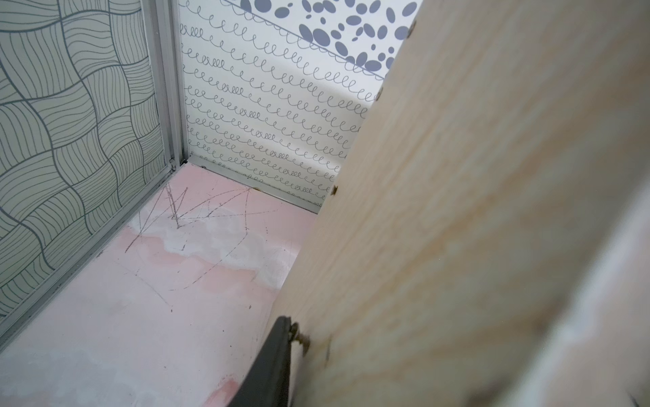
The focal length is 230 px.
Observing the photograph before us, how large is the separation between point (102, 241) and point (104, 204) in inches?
2.21

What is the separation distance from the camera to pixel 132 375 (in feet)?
0.796

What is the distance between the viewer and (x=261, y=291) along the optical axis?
1.120ft

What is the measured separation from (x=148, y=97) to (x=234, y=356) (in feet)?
1.269

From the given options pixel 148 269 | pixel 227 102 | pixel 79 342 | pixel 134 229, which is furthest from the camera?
pixel 227 102

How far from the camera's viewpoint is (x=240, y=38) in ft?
1.096

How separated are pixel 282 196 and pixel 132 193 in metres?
0.268

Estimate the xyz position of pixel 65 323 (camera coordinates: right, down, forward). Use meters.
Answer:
(-0.282, 0.129, 0.250)

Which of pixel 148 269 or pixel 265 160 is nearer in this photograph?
pixel 148 269

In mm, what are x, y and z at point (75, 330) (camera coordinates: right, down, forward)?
(-270, 135, 250)

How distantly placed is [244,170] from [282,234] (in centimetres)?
16.8

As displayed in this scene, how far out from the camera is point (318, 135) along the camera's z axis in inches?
16.15

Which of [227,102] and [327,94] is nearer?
[327,94]

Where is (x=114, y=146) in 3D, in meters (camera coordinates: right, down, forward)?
(-0.307, -0.073, 0.338)

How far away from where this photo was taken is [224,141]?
17.79 inches

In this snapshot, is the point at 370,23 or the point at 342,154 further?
the point at 342,154

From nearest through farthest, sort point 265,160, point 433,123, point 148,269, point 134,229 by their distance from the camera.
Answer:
point 433,123 < point 148,269 < point 134,229 < point 265,160

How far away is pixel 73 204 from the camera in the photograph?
306 mm

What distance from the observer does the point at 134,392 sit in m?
0.236

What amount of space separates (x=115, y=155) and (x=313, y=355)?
0.421 m

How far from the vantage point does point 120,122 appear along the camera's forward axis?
33.3 centimetres

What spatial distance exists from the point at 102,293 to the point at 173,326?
0.308 feet

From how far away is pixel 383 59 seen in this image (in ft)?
1.053
